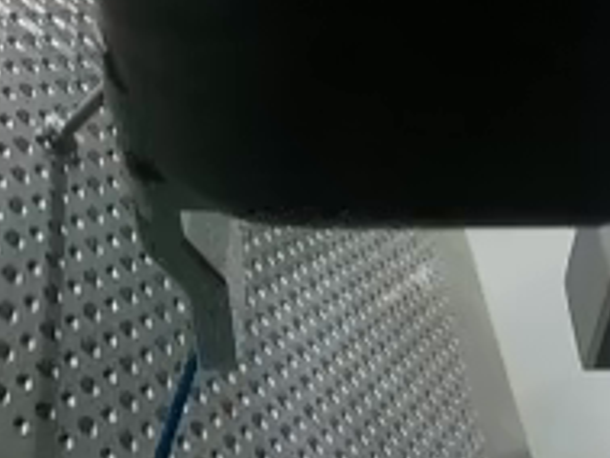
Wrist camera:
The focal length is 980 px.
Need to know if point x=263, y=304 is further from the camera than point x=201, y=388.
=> yes
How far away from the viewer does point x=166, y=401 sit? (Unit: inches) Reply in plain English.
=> Around 17.4 in.
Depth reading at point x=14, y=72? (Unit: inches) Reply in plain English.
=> Close to 19.8 in.
